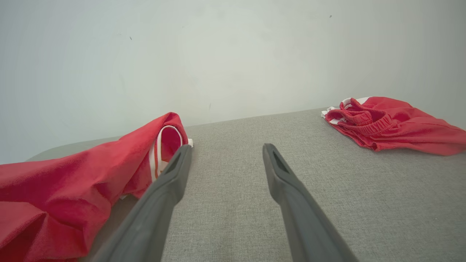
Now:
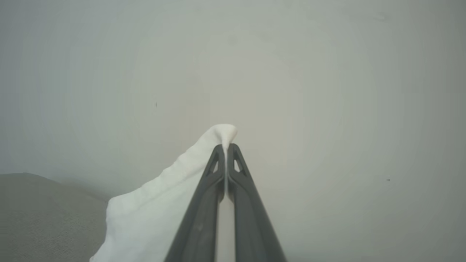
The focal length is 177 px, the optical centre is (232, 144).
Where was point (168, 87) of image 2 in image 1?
[124, 13]
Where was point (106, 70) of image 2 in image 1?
[63, 23]
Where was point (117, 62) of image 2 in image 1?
[70, 11]
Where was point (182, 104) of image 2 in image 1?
[143, 24]
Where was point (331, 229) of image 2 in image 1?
[296, 83]
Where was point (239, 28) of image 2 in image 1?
out of view
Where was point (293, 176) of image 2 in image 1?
[254, 50]
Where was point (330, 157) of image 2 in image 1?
[275, 20]
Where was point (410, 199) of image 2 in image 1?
[344, 33]
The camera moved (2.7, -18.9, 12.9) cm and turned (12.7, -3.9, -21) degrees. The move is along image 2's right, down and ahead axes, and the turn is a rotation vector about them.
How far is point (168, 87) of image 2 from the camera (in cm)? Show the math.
In image 1: (124, 13)
Lens distortion: too large to triangulate
Estimated depth: about 45.5 cm
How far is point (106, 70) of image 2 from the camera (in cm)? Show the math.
In image 1: (63, 23)
Lens distortion: too large to triangulate
Estimated depth: about 49.1 cm
